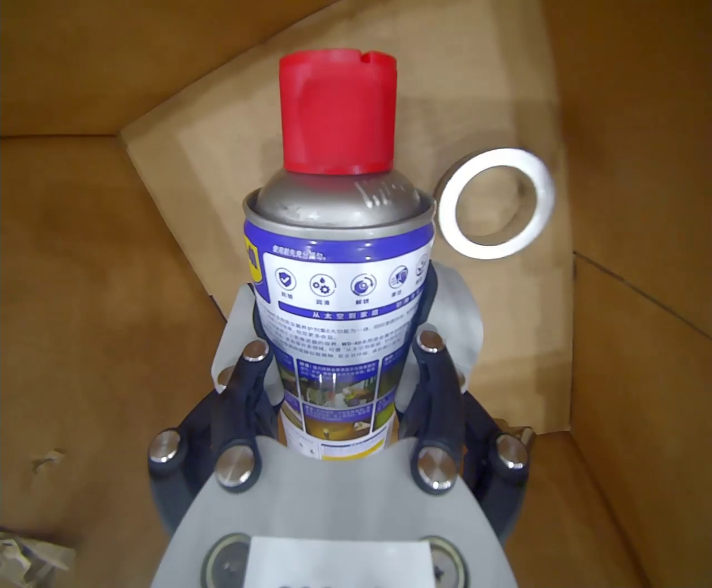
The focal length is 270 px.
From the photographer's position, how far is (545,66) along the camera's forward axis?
0.099 metres

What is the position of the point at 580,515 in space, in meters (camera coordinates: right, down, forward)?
(0.155, 0.151, 0.149)

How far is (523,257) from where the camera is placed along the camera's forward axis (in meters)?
0.136

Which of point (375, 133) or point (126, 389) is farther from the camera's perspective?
point (126, 389)

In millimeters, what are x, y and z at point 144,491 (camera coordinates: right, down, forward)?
(-94, 99, 118)

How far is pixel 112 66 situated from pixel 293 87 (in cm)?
8.3

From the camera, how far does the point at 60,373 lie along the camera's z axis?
101mm

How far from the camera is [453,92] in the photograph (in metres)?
0.110

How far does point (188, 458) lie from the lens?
6.9 cm

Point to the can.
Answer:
[334, 240]

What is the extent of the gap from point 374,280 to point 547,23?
128mm

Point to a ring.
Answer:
(489, 248)

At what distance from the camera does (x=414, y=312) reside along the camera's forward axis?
9.1 cm

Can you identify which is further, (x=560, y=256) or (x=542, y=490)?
(x=542, y=490)

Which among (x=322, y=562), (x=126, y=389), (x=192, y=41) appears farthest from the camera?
(x=126, y=389)

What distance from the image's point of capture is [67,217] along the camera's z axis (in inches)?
4.46

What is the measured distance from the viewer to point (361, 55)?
2.45 inches

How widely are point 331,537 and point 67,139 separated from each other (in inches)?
7.48

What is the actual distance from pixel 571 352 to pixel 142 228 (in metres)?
0.268
